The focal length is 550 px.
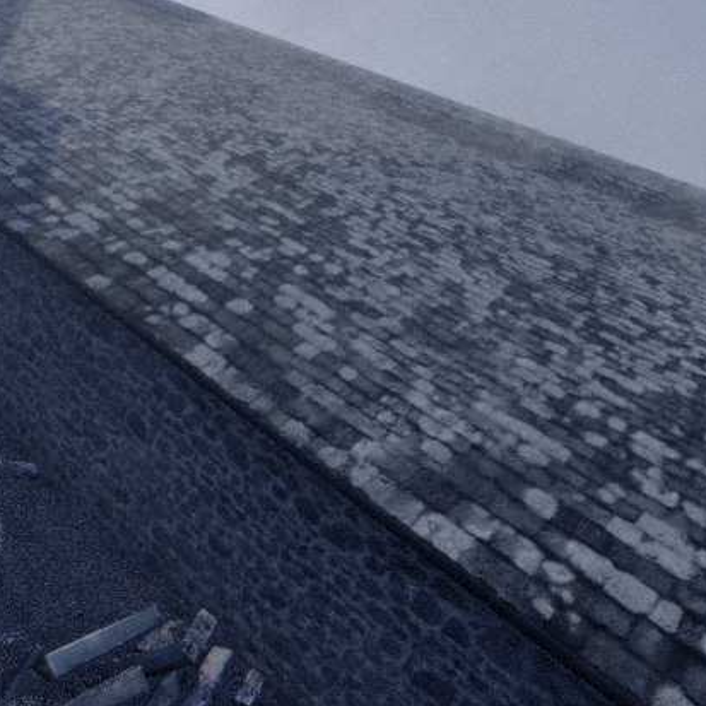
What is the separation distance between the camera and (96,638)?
5181mm

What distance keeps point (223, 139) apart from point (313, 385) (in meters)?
6.89

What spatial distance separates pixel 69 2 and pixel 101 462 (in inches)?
631

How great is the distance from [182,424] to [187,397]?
1.11ft

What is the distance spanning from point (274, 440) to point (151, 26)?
15106mm

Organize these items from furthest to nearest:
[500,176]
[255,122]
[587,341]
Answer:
1. [255,122]
2. [500,176]
3. [587,341]

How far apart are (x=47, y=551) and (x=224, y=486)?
1.98 metres

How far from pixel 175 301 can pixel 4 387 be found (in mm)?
3356

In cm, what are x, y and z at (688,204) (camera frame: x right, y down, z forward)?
(617, -270, 986)

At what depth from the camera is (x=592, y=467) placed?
17.7 ft

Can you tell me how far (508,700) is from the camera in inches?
173

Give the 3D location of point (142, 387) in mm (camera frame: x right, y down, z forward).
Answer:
(-2629, 471, 7178)

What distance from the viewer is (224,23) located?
1681 centimetres

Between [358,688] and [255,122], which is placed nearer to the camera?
[358,688]

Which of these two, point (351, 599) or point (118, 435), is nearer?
point (351, 599)

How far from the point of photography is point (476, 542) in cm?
477

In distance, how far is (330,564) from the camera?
17.9ft

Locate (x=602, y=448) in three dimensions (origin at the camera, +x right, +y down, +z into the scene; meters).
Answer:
(2.68, 1.03, 5.58)

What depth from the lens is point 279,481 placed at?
5.93m

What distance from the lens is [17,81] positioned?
1302cm

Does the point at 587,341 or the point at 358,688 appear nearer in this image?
the point at 358,688

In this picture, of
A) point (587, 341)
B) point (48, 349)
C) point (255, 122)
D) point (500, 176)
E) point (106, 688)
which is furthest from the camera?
point (255, 122)

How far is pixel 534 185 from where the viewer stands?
10.5 m
